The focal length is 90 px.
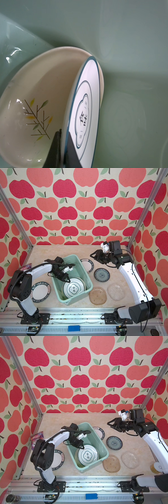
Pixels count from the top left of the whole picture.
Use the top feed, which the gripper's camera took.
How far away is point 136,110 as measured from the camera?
0.209 m

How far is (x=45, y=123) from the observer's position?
14.3 centimetres

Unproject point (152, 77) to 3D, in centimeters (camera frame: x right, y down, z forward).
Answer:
(10.5, -1.0, 18.0)

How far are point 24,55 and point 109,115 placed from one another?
0.214 meters

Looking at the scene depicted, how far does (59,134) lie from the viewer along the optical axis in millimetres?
84

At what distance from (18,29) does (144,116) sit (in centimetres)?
24.8

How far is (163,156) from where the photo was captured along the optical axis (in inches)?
7.05

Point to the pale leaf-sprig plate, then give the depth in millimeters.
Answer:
[31, 110], 125 millimeters

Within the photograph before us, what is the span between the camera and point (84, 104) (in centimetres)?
14.6

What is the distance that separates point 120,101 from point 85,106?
0.350ft

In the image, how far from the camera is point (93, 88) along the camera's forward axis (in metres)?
0.171

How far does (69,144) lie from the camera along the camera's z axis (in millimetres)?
73

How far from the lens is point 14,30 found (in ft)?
0.353

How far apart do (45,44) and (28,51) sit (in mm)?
29

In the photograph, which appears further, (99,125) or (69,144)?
(99,125)

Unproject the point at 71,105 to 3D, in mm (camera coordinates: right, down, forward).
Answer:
(-12, 18, 82)

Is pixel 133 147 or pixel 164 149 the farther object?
pixel 133 147

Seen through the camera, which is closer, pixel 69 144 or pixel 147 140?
pixel 69 144
